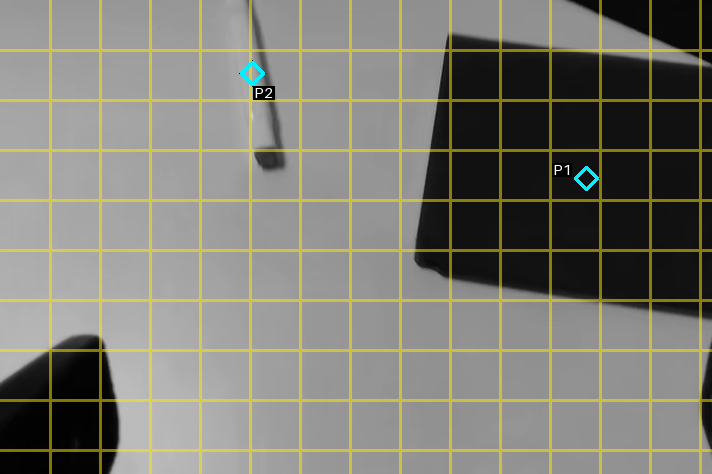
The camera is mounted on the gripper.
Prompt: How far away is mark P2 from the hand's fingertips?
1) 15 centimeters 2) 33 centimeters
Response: 2

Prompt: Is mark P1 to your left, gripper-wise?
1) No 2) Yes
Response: 1

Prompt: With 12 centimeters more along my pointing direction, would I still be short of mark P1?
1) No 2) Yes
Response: 2

